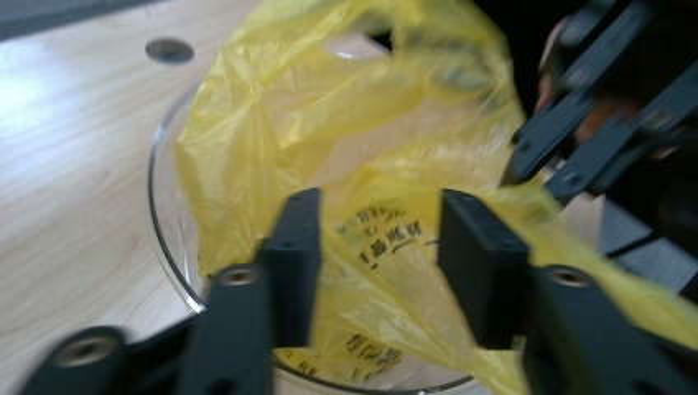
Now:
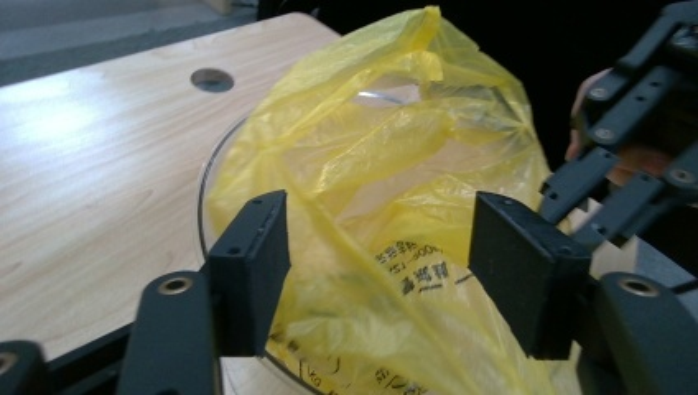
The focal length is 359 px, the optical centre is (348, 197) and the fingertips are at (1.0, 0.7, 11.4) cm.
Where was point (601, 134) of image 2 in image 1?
[576, 76]
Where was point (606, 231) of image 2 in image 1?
[581, 180]
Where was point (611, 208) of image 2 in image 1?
[584, 157]
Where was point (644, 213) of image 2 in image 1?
[616, 162]
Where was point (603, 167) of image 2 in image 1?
[576, 115]
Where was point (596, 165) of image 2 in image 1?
[569, 113]
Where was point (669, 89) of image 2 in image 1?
[642, 29]
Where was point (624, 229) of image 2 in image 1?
[598, 177]
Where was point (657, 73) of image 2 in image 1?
[632, 10]
